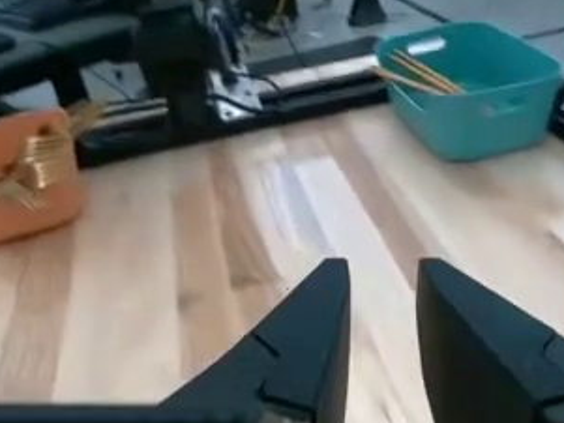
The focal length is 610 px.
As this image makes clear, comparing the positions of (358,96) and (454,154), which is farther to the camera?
(358,96)

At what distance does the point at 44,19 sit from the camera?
1161 mm

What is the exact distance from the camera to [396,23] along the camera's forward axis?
12.156 feet

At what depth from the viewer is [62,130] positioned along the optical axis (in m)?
0.63

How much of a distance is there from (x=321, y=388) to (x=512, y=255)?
0.44 m

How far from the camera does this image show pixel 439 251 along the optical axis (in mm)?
489

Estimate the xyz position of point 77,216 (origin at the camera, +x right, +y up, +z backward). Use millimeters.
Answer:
(-202, -4, -628)

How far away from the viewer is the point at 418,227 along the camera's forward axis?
1.708 ft

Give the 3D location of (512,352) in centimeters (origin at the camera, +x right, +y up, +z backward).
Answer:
(2.7, -1.6, -6.9)

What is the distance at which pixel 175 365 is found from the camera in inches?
16.95

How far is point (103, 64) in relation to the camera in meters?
1.12

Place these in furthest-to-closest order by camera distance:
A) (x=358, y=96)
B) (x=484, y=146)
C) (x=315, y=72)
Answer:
(x=315, y=72) → (x=358, y=96) → (x=484, y=146)

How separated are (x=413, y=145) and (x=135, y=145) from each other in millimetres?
321

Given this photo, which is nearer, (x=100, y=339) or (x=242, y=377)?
(x=242, y=377)

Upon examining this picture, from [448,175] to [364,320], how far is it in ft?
0.70

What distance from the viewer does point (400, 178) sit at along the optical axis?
596 mm

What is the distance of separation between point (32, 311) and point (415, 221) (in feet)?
1.06

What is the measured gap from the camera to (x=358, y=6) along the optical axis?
388.0 centimetres

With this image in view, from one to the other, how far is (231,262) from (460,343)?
1.476ft

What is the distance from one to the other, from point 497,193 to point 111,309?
1.140 feet

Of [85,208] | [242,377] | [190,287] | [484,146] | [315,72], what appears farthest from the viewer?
[315,72]

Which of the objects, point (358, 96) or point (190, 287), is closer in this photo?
point (190, 287)

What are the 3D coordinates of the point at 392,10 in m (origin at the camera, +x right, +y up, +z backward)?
(0.746, 1.352, -3.978)
